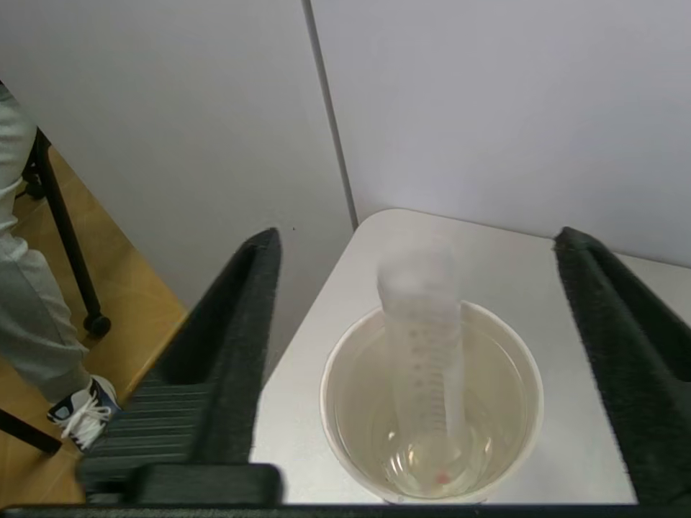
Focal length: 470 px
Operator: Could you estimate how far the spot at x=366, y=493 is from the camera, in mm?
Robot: The depth is 240 mm.
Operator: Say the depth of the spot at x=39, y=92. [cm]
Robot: About 54.5 cm from the camera.
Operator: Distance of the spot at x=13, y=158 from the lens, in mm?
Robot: The depth is 1060 mm.
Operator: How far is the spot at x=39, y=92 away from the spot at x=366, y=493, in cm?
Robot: ~56.0 cm
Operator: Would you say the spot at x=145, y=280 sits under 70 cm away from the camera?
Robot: no
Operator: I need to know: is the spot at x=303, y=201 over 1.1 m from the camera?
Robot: no
